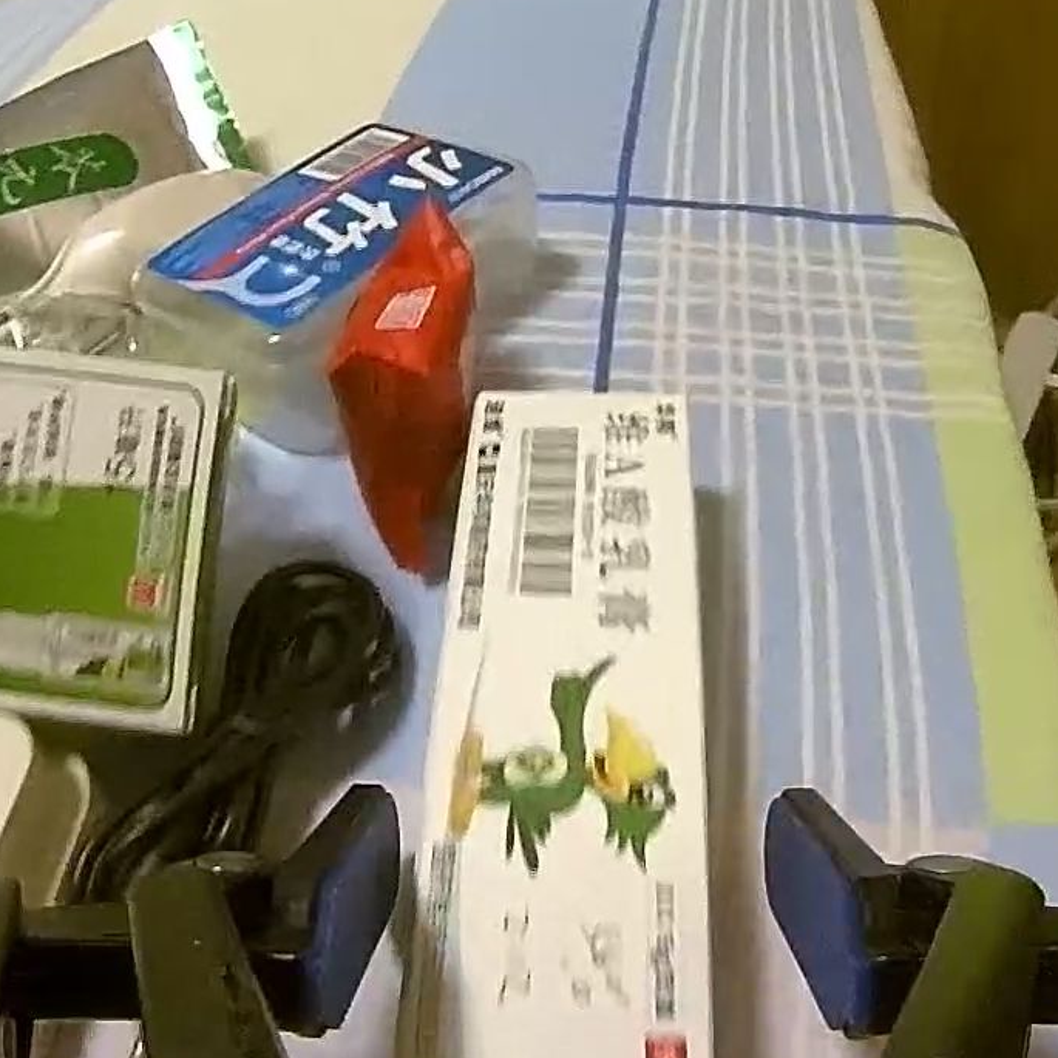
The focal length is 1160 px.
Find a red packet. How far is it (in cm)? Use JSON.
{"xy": [399, 369], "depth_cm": 19.7}
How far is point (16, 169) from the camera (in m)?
0.254
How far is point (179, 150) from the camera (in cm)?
28.0
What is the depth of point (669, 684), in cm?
16.8
